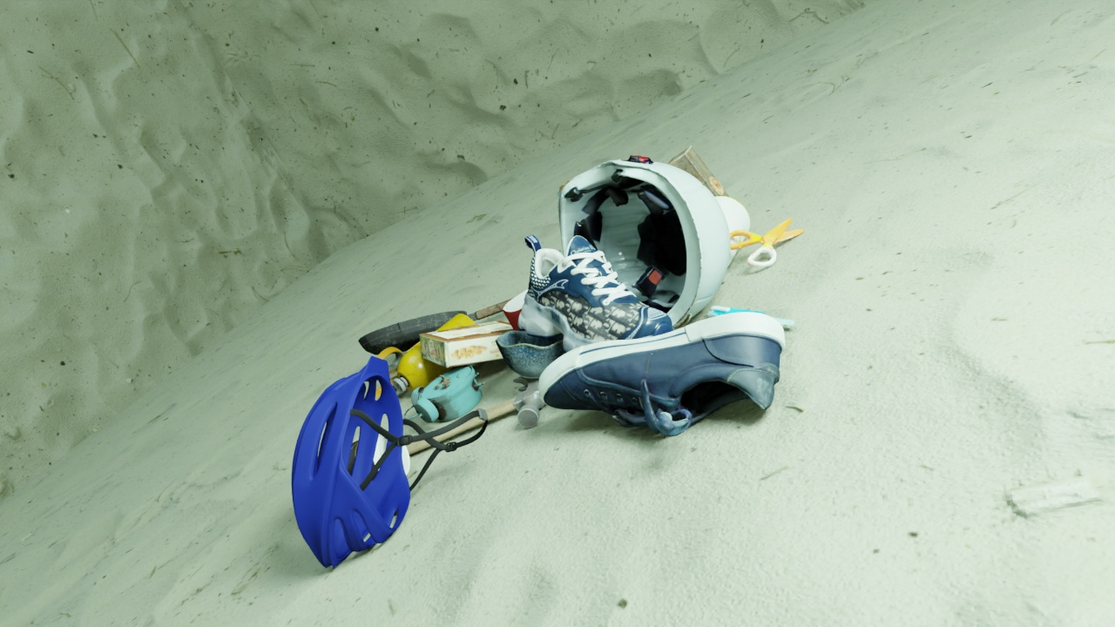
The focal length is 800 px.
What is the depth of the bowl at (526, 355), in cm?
107.0
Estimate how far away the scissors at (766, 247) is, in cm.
110.2
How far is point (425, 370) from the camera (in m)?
1.30
